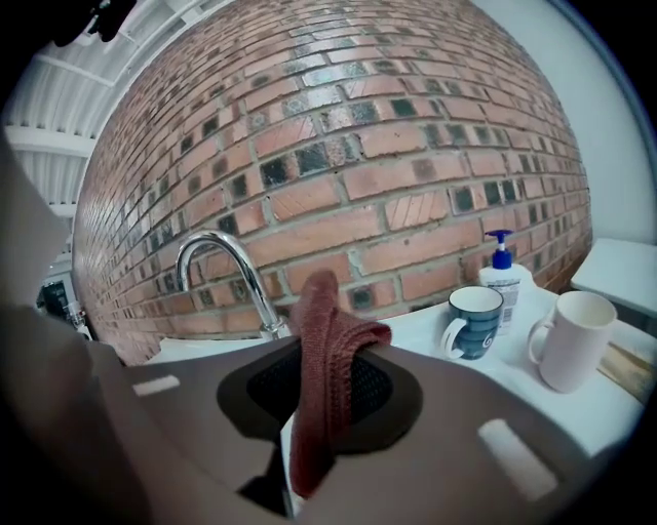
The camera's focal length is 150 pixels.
How far away from the viewer does pixel (194,214) sit in cm? Round it. Format: JSON -> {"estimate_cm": 26}
What distance is pixel (410,322) from the camera at in cm? Round it. Format: JSON -> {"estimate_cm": 24}
Compared to pixel (261,294), how much farther from the lens is pixel (301,287) in cm? Round it. Format: JSON -> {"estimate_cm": 7}
